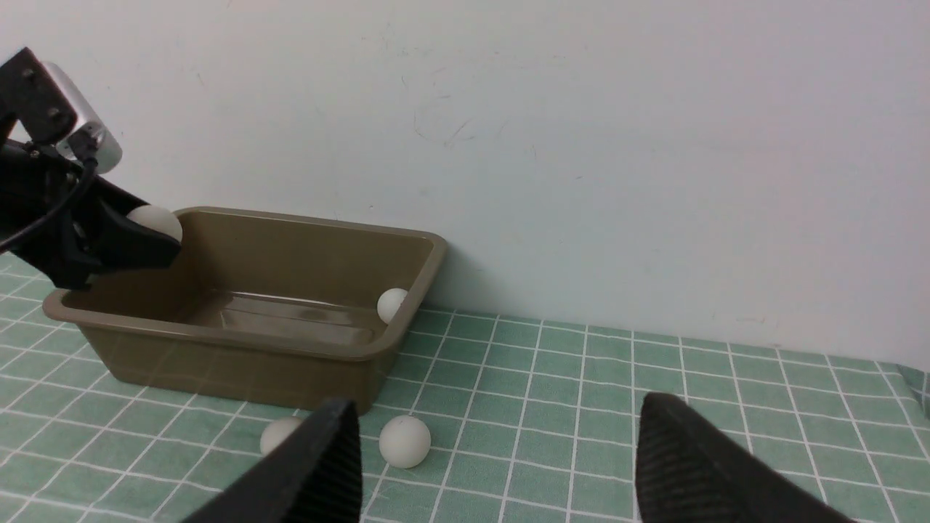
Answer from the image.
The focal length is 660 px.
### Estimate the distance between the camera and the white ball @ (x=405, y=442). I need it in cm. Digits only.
50.3

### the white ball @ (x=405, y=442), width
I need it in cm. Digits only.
3.9

